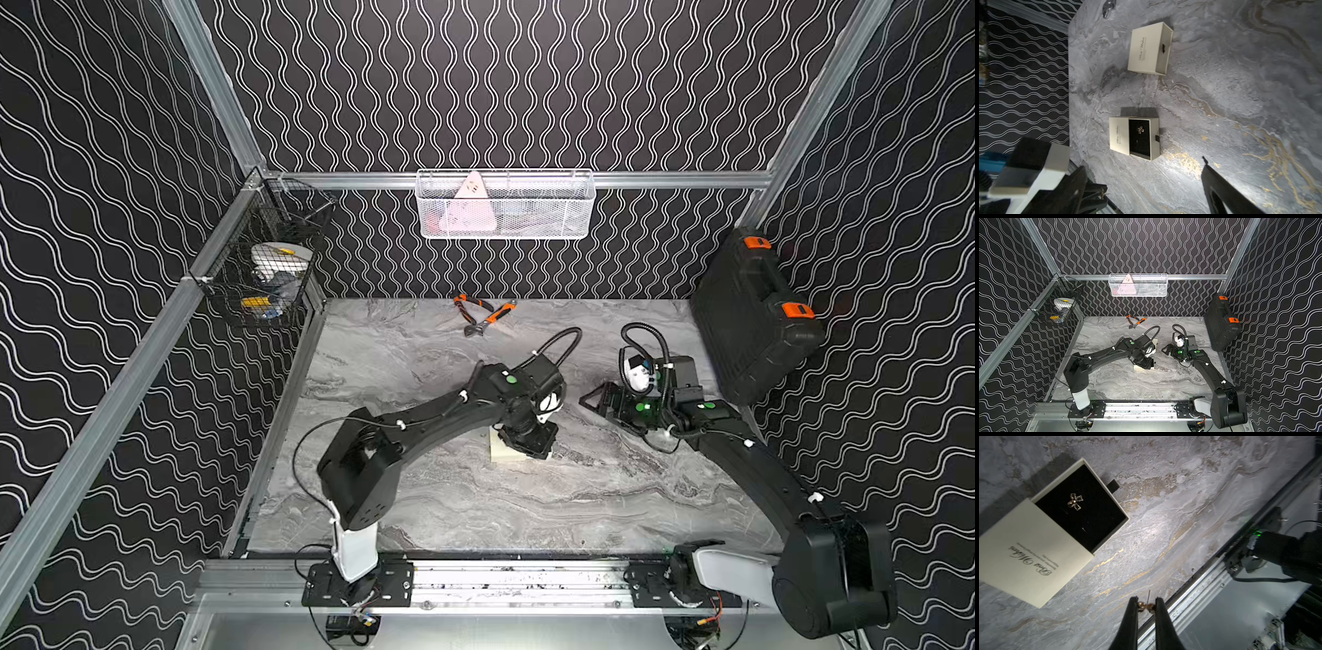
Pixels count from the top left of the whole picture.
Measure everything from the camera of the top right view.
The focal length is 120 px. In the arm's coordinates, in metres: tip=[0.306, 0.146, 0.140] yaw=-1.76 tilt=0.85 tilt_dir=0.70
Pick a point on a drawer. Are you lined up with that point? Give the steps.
Drawer: pixel (1139, 138)
Going straight down, the gripper lands at: (1200, 140)
Offset right in the picture ≈ -0.121 m
Offset up in the picture ≈ -0.013 m
Picture right, in the arm's axes = (cos(yaw), sin(yaw)) = (cos(-1.76), sin(-1.76)) = (-0.188, -0.982)
Picture up, in the arm's axes = (-sin(yaw), cos(yaw)) = (0.982, -0.188)
Move = offset right * picture right + offset up * picture up = -0.121 * (-0.188, -0.982) + (-0.013) * (0.982, -0.188) = (0.010, 0.121) m
Target = tip + move = (0.306, 0.146) + (0.010, 0.121) = (0.316, 0.267) m
Distance to move = sqrt(0.010^2 + 0.121^2) = 0.121 m
Lined up (within 0.02 m)? 0.121 >= 0.02, so no
